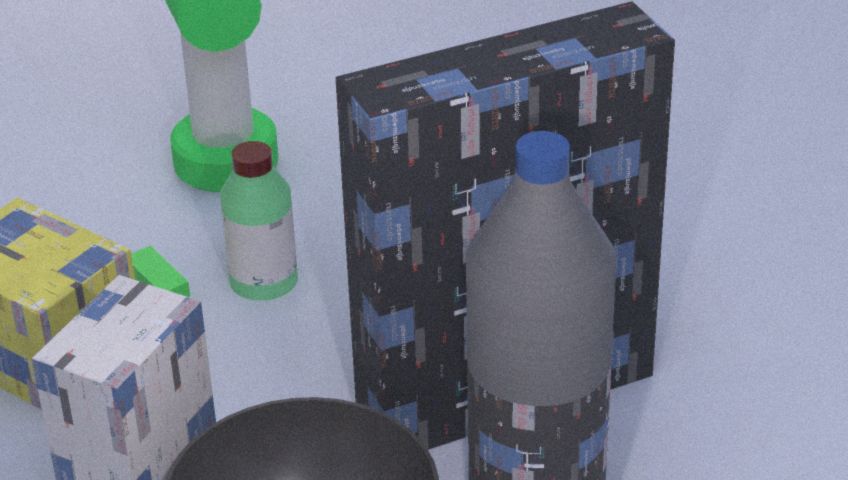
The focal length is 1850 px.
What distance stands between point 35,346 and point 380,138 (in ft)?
1.077

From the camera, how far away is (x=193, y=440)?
1204mm

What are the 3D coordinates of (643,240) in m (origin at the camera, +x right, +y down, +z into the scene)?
(0.150, 0.000, 1.263)

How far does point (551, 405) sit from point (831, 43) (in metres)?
0.744

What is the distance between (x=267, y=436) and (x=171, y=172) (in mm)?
398

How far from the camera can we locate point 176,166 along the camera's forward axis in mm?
1552

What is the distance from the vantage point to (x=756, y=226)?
148.9 cm

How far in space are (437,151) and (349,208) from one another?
85mm

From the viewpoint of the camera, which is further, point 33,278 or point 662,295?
point 662,295

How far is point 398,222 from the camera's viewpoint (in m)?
1.162

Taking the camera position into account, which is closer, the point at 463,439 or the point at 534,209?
the point at 534,209

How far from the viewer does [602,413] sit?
1126 mm

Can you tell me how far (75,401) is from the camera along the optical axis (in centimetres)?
113.3

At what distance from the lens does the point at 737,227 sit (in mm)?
1488

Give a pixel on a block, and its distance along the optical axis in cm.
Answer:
(158, 272), 143.6 cm

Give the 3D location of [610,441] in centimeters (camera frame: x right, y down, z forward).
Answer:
(13.1, 14.1, 129.2)

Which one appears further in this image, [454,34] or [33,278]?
[454,34]

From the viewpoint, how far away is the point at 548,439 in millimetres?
1109

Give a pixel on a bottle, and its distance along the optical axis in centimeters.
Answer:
(539, 327), 105.7 centimeters
